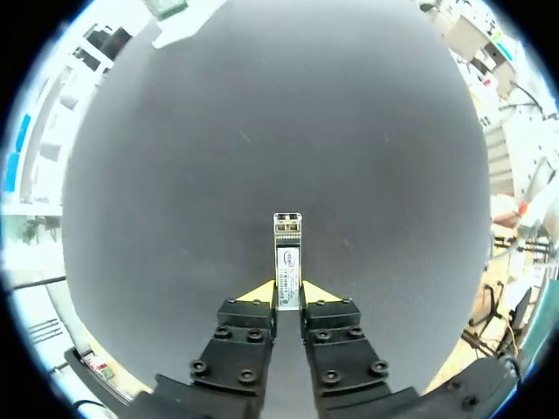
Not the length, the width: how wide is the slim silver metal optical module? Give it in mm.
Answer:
13mm.
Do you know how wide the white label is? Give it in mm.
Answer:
12mm.
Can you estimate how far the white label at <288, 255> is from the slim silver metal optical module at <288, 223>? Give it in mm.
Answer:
17mm.
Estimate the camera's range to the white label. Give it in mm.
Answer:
94mm.
